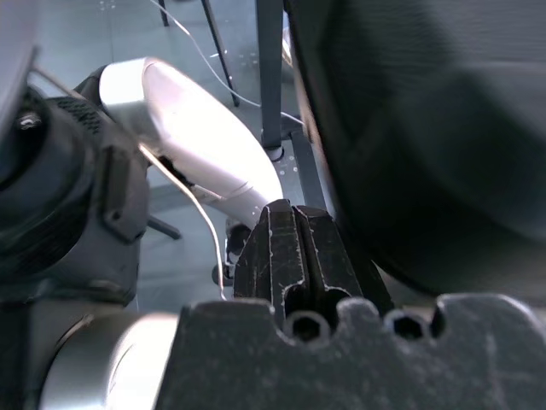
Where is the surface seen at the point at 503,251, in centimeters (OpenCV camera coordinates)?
(6.5, 1.3, 9.1)

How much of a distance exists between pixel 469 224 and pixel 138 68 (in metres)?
0.293

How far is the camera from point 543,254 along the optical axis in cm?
8.7

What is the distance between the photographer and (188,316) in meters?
0.050

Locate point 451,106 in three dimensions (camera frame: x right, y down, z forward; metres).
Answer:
(0.052, -0.028, 0.095)

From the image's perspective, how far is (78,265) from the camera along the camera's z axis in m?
0.186

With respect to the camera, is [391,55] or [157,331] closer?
[391,55]

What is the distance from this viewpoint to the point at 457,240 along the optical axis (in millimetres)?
96

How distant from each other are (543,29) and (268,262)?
0.116m

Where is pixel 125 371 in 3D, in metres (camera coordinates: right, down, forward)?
(-0.082, 0.095, 0.189)

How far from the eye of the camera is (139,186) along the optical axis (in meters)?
0.236

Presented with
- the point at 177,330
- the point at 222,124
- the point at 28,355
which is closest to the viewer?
the point at 177,330

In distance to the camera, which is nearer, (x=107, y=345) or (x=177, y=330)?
(x=177, y=330)

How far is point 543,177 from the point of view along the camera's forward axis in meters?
0.080

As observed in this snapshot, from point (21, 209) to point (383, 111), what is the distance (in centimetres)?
16.9

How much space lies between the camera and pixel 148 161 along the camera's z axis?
1.027ft

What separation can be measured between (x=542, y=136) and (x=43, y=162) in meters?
0.196

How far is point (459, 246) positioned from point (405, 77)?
0.055 meters

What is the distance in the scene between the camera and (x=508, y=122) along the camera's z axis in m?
0.084

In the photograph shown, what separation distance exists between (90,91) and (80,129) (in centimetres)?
11.1

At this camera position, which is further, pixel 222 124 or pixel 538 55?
pixel 222 124

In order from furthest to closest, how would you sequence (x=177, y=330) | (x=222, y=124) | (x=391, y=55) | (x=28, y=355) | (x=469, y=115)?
(x=222, y=124)
(x=28, y=355)
(x=391, y=55)
(x=469, y=115)
(x=177, y=330)

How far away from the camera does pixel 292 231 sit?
7.8 centimetres
